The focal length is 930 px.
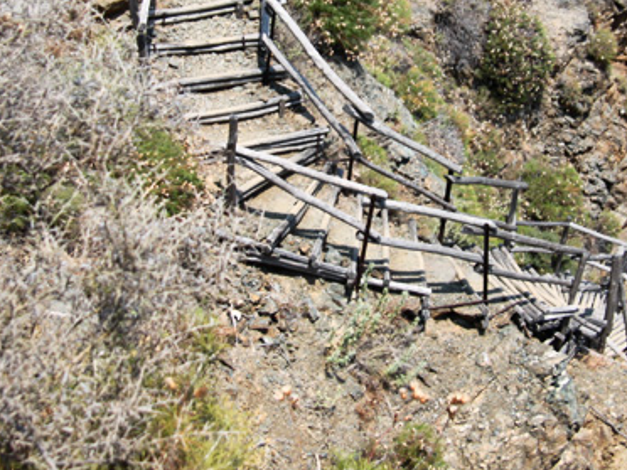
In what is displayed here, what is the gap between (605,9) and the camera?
1535 cm

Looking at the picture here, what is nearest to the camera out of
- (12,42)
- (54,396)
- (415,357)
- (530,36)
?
(54,396)

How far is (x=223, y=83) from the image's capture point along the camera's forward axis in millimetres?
9081

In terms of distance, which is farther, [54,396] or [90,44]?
[90,44]

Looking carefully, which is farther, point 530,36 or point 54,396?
point 530,36

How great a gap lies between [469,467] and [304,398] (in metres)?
1.28

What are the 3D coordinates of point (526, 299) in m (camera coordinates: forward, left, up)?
(8.28, -1.90, -0.56)

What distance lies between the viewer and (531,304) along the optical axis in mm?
8325

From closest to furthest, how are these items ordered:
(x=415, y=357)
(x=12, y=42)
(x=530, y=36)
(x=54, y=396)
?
(x=54, y=396) < (x=12, y=42) < (x=415, y=357) < (x=530, y=36)

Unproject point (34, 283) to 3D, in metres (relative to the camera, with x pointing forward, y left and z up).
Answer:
(4.79, 1.36, -0.22)

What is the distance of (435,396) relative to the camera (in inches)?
283

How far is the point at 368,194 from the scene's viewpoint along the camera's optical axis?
7399 millimetres

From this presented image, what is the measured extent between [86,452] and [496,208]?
8.70m

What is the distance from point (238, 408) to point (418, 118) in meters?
7.34

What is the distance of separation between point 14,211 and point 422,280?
148 inches

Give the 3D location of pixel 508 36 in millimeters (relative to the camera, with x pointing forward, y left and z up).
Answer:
(13994, -3014, 3072)

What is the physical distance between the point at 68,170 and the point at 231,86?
3.76 metres

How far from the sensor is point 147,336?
4953 mm

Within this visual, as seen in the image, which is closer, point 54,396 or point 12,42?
point 54,396

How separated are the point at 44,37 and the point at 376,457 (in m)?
3.53

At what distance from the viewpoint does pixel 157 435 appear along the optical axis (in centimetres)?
486

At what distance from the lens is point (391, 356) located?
735cm

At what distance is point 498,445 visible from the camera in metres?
6.99
